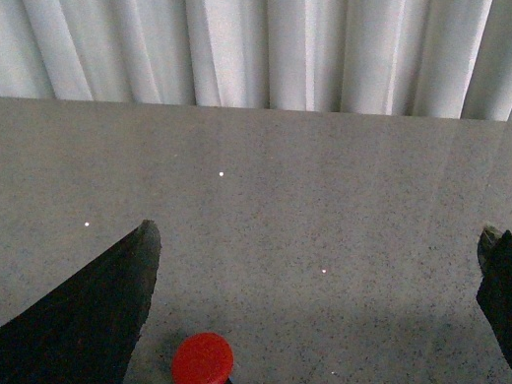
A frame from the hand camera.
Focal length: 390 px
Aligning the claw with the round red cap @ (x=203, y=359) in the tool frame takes 6 centimetres left and 17 centimetres down.
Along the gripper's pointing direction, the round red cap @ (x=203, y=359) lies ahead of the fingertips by 7 centimetres.
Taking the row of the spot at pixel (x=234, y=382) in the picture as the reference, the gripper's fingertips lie above it.
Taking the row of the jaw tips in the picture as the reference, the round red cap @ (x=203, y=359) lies below it.
